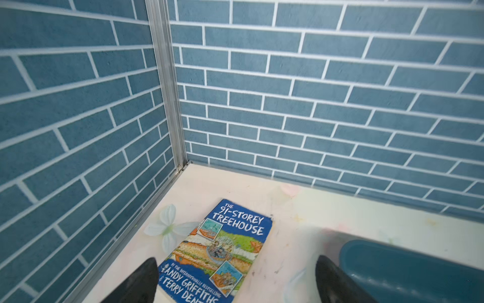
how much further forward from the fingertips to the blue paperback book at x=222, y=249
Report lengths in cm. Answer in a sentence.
The blue paperback book at x=222, y=249 lies ahead of the gripper tips, along the gripper axis, by 14.1 centimetres.

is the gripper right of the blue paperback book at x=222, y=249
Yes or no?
Yes

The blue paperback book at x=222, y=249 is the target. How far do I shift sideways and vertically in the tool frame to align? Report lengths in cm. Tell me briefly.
The gripper should go 2.5 centimetres left and 18.0 centimetres down.

